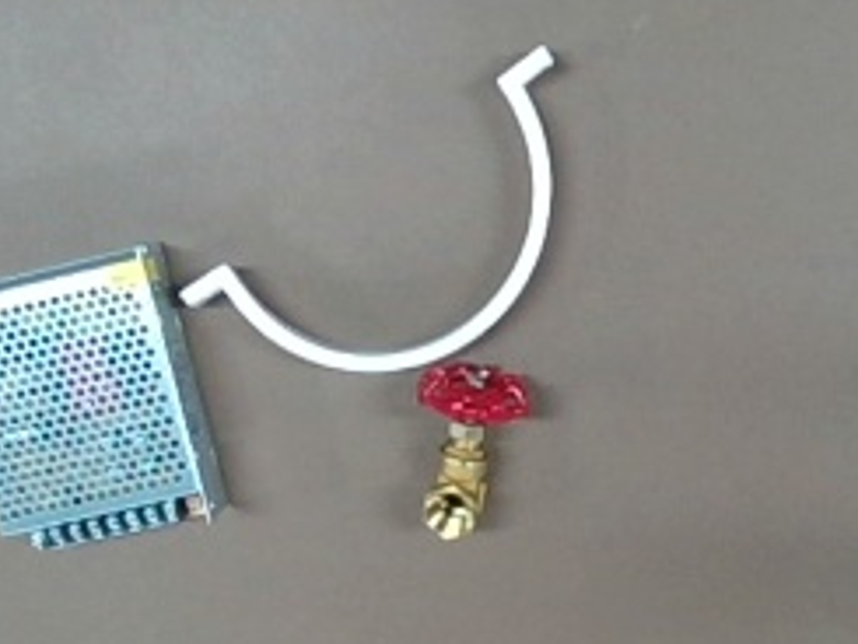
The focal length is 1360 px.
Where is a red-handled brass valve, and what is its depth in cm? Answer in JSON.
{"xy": [478, 397], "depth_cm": 60.3}
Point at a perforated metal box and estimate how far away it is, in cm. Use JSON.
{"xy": [71, 365], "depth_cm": 60.6}
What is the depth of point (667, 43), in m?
0.61
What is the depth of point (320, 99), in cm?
61.9
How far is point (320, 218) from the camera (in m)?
0.63
